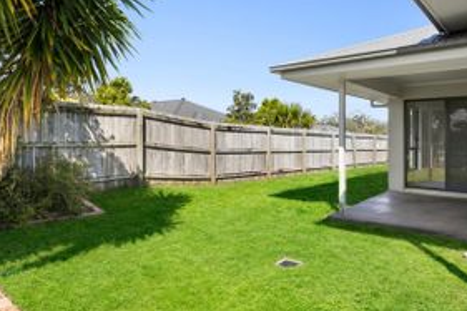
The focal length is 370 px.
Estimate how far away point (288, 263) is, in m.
4.67
